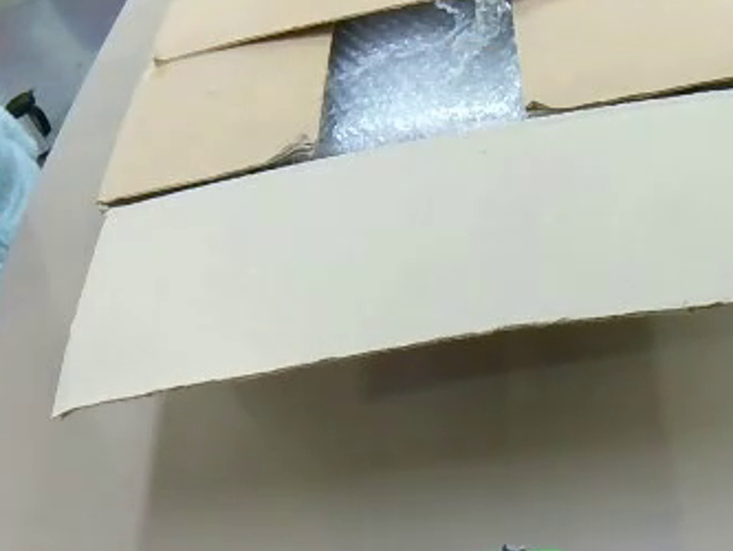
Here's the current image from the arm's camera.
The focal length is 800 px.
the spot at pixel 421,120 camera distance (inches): 16
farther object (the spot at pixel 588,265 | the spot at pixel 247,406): spot at pixel 247,406
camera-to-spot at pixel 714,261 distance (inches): 11
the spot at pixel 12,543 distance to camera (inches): 17
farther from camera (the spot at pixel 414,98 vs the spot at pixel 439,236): spot at pixel 414,98
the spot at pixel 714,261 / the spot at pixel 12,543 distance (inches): 16
